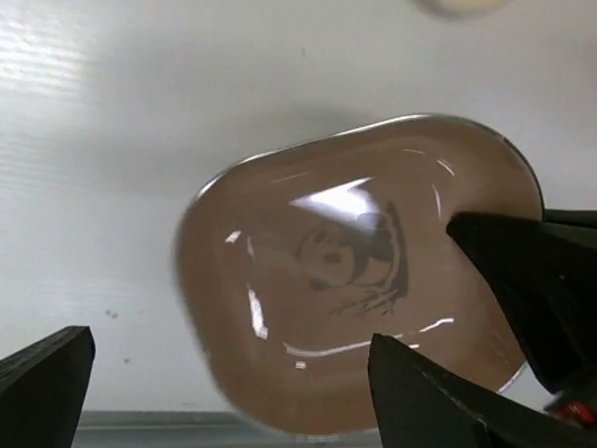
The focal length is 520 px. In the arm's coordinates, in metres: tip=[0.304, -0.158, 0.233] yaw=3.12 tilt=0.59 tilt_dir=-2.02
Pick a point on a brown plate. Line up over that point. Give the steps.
Brown plate: pixel (316, 246)
Spot straight below the gripper: (188, 268)
Offset right in the image ≈ 0.061 m
Offset up in the image ≈ 0.002 m
Image right, in the arm's axes = (cos(yaw), sin(yaw)) = (cos(3.12), sin(3.12)) = (-1.000, 0.022)
Image up, in the arm's axes = (-sin(yaw), cos(yaw)) = (-0.022, -1.000)
Move = offset right × image right + offset up × image up = 0.061 × (-1.000, 0.022) + 0.002 × (-0.022, -1.000) = (-0.061, -0.001) m
Target = tip + move = (0.304, -0.158) + (-0.061, -0.001) = (0.243, -0.159) m
Length of the move = √((-0.061)² + (-0.001)²) = 0.061 m
Lined up before the move (within 0.02 m)? 0.061 ≥ 0.02, so no
